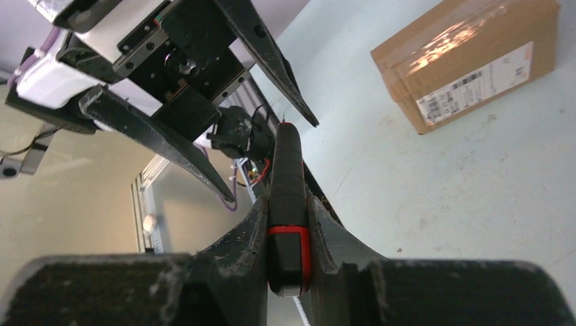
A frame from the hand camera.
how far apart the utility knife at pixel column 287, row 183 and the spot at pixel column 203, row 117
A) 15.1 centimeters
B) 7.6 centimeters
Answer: A)
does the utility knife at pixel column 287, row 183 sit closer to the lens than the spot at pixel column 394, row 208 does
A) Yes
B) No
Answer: A)
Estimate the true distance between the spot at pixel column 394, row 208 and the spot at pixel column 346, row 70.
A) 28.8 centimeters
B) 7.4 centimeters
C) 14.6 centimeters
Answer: A)
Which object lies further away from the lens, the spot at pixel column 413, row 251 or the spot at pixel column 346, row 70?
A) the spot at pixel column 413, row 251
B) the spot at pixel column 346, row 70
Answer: B)
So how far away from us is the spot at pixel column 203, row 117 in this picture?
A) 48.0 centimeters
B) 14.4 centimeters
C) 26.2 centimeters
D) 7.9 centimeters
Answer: C)
